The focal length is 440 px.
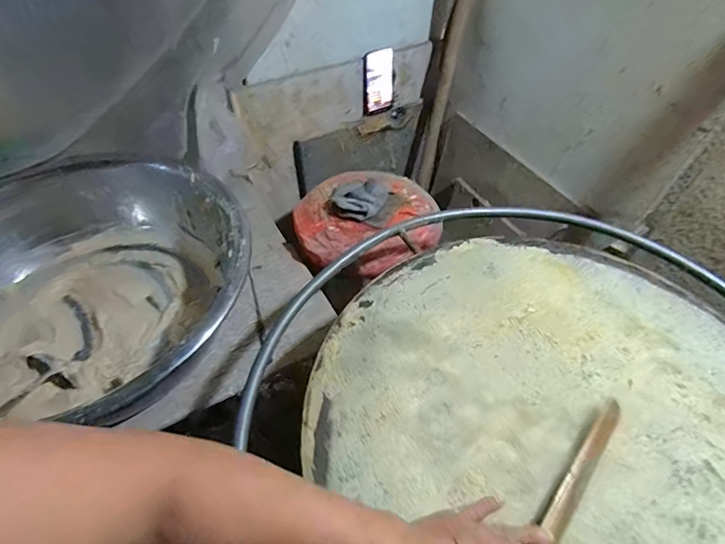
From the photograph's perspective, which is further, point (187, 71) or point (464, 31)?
point (464, 31)

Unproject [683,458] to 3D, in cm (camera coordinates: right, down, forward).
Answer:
(37.0, 21.4, 51.1)

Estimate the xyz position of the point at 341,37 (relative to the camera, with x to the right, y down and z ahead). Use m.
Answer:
(-0.050, -0.553, 1.045)

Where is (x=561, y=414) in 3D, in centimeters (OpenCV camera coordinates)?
(24.5, 17.5, 54.3)

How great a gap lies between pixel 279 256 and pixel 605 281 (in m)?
0.65

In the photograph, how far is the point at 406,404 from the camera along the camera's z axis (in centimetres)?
55.1

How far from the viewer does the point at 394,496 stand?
18.90 inches

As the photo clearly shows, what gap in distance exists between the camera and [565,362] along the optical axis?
593mm

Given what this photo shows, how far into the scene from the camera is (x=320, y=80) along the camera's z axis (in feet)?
3.57

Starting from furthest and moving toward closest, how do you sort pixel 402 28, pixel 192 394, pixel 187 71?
1. pixel 402 28
2. pixel 187 71
3. pixel 192 394

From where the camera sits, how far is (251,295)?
2.972ft

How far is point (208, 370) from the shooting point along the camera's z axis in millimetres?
805

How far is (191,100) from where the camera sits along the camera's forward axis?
3.084ft

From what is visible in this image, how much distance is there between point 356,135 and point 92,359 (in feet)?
2.68

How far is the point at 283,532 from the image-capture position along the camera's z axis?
0.33 meters

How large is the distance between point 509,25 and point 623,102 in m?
0.38

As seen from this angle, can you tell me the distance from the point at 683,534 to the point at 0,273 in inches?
46.03

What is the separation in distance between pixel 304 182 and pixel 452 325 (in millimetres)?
735

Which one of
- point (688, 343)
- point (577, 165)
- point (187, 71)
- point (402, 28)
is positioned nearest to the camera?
point (688, 343)

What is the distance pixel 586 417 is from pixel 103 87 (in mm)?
994

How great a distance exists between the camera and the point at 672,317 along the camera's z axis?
25.72 inches

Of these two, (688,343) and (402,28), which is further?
(402,28)

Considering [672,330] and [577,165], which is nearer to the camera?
[672,330]
